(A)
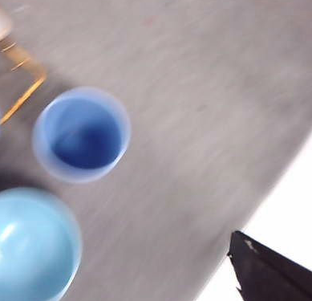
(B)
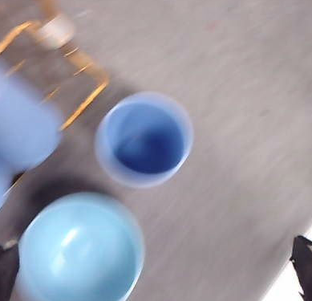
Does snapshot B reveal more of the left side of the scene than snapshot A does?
yes

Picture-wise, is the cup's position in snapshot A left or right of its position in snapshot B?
left

